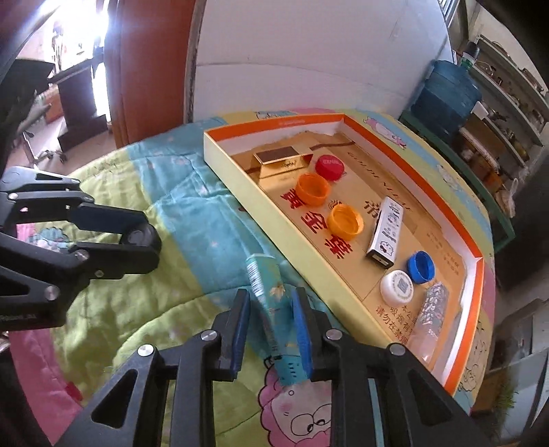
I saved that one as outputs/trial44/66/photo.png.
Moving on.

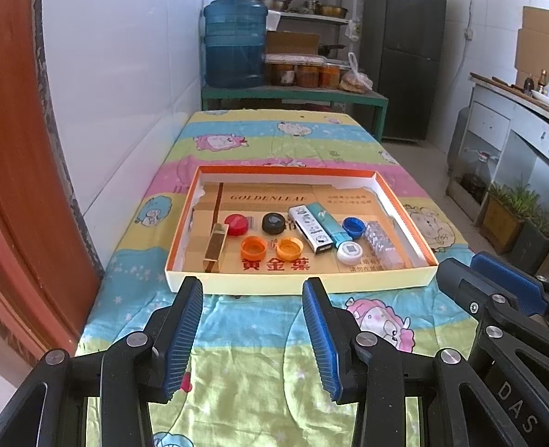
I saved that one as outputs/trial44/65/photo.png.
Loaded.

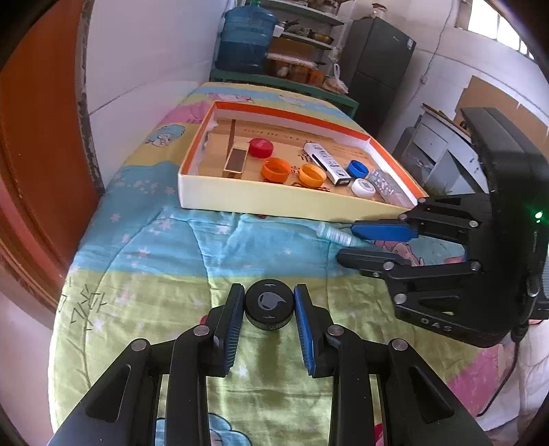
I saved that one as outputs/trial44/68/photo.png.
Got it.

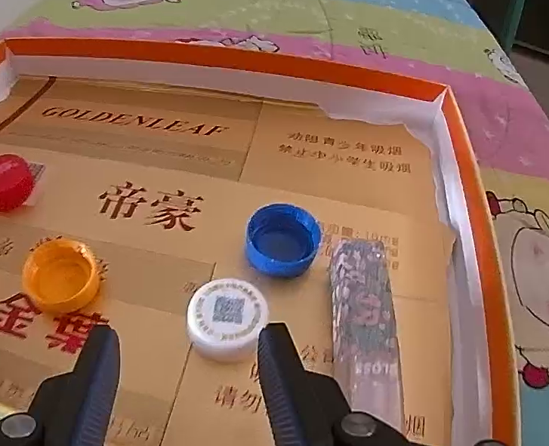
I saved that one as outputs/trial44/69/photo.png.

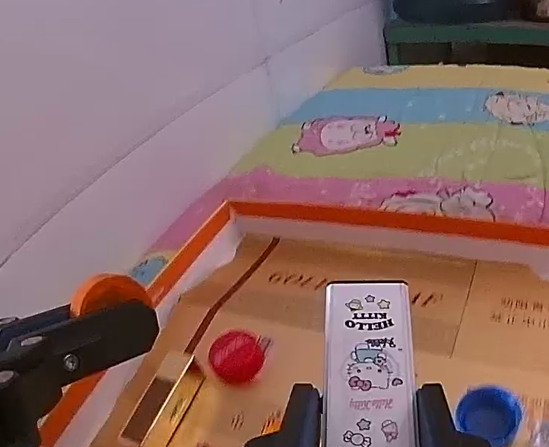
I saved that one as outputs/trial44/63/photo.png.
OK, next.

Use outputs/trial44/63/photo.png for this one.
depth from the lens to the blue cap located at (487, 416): 181 millimeters.
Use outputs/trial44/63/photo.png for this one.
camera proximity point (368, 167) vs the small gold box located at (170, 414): The small gold box located at (170, 414).
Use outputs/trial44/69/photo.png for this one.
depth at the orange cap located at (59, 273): 172 millimeters.
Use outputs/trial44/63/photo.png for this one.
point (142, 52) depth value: 387 millimeters.
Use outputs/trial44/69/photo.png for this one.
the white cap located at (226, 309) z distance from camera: 164 millimeters.
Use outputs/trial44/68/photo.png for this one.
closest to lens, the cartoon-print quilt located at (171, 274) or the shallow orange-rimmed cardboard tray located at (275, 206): The cartoon-print quilt.
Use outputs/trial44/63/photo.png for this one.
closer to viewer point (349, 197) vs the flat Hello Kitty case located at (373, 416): The flat Hello Kitty case located at (373, 416).
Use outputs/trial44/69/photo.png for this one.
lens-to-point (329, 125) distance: 271 millimeters.
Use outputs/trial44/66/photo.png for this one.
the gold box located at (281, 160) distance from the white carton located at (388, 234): 117 millimeters.
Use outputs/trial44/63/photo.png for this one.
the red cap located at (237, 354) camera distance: 246 millimeters.
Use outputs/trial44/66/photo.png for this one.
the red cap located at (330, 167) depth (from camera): 197 millimeters.
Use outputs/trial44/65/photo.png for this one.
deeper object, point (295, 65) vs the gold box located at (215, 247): Point (295, 65).
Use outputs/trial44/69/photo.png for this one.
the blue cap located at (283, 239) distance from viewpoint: 196 millimeters.
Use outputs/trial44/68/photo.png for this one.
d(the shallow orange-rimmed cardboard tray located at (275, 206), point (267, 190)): 19 millimeters.
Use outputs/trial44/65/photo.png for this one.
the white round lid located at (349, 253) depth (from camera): 330 millimeters.
